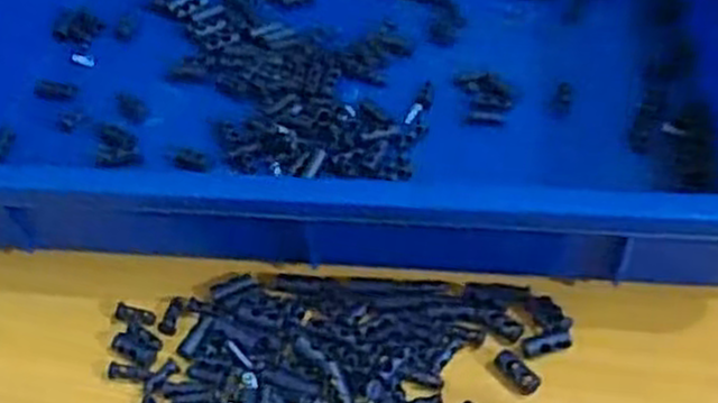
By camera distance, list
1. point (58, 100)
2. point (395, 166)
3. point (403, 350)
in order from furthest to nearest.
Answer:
point (58, 100) → point (395, 166) → point (403, 350)

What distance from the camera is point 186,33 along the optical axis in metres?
0.47

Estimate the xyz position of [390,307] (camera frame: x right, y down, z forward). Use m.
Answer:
(0.013, 0.042, 0.348)

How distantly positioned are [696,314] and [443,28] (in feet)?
0.64

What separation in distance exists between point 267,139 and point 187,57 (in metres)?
0.08

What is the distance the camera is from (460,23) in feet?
1.50

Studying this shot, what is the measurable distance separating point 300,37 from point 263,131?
0.07m

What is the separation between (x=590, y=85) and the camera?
41.6 centimetres

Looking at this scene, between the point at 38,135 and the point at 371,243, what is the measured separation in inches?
7.04

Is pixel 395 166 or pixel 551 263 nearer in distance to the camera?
pixel 551 263

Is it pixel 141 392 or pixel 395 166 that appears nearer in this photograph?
pixel 141 392

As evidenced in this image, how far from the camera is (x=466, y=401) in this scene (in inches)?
12.69

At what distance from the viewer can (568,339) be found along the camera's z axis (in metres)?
0.33

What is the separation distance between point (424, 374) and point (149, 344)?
4.37 inches

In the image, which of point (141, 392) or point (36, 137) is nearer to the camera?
point (141, 392)

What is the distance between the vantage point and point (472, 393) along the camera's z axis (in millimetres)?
325

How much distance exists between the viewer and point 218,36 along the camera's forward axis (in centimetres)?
46.5

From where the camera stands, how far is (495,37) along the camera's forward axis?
0.45m

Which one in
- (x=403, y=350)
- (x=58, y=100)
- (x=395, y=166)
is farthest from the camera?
(x=58, y=100)

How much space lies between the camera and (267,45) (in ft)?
1.50

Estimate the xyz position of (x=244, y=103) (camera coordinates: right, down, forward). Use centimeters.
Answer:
(-5.6, -4.7, 42.7)

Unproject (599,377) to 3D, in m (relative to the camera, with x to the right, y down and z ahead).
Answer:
(0.089, 0.065, 0.325)

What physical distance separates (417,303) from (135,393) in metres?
0.12
